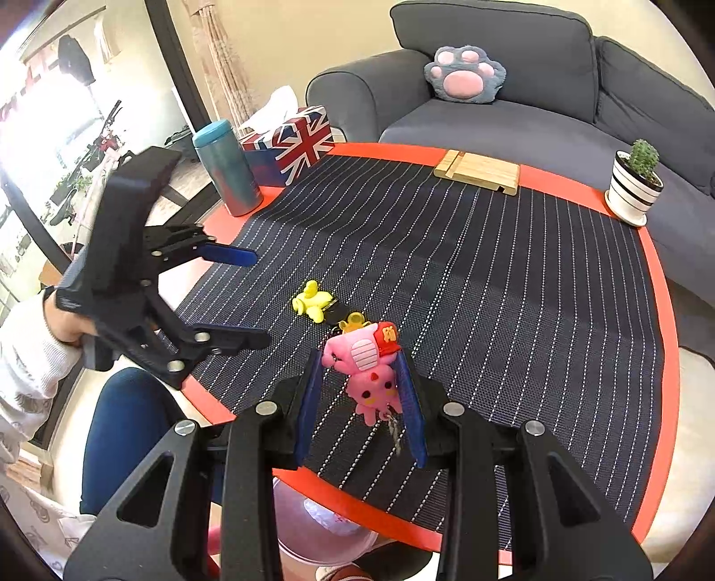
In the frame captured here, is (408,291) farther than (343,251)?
No

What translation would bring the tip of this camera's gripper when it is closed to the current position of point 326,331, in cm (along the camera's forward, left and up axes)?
(12.6, 3.0, -0.2)

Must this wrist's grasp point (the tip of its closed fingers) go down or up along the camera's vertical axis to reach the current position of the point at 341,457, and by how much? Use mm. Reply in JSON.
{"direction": "down", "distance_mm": 91}

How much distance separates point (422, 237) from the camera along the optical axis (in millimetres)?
307

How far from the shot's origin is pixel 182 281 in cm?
34.8

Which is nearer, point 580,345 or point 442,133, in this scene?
point 580,345

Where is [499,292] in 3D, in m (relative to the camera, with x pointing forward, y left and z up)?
(0.241, -0.137, -0.002)

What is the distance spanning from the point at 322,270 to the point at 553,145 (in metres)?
0.638

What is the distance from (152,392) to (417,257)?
37.6 cm

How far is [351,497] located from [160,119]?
320.8cm

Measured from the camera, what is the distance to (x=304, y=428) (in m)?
0.078

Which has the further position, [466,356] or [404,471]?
[466,356]

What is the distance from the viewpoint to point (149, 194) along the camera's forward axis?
0.117 meters

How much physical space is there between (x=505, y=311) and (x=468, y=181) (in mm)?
216

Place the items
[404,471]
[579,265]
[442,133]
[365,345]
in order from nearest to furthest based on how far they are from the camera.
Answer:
[365,345], [404,471], [579,265], [442,133]

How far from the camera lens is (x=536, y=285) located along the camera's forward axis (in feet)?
0.778

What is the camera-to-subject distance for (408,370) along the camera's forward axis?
0.335 feet

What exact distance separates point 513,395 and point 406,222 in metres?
0.230

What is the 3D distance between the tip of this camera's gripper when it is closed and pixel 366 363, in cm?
1.7

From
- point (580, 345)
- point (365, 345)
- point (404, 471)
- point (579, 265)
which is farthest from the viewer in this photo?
point (579, 265)

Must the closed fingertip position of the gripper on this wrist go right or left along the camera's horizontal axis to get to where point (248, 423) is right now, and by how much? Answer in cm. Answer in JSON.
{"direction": "left", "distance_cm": 3.3}

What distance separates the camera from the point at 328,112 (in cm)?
63.2

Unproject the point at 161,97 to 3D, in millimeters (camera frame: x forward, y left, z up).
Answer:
(1696, 1965, 1932)

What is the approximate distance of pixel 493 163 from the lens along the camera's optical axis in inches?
14.08

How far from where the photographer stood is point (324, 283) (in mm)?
292

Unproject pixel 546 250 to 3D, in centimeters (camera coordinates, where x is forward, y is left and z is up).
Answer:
(26.2, -21.9, 4.6)

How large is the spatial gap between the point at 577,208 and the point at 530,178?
9.3 centimetres
